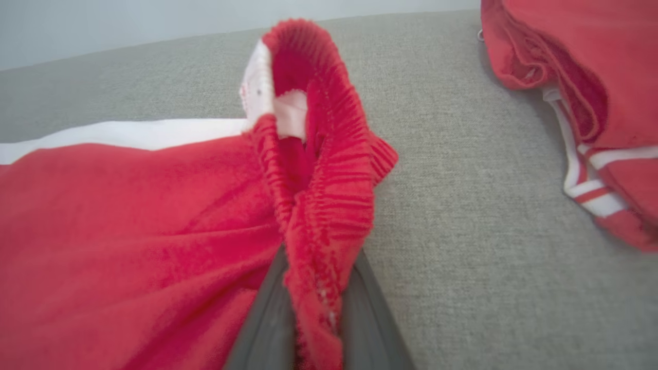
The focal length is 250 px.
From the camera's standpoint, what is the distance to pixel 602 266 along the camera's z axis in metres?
0.092

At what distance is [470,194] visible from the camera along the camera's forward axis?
11.3cm

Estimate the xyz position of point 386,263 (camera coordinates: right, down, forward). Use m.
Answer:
(0.023, 0.024, 0.102)

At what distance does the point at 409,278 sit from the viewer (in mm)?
98

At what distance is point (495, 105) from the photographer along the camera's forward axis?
14.0cm

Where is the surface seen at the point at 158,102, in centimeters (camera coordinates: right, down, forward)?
(-12.8, -7.6, 18.2)

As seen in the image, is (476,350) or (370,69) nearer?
(476,350)

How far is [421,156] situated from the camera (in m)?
0.127

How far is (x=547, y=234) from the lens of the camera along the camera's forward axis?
0.329 feet

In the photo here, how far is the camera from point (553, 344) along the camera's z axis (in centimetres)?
8.3

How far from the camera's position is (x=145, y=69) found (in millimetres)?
220

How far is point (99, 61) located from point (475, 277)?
383 millimetres

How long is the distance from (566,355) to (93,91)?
347 mm

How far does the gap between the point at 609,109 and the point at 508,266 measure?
0.073 meters

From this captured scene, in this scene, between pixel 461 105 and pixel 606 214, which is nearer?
pixel 606 214

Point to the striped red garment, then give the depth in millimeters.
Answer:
(590, 93), 100 millimeters

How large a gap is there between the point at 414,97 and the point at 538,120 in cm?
6.7

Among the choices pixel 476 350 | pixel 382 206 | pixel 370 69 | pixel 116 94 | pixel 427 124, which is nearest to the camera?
pixel 476 350
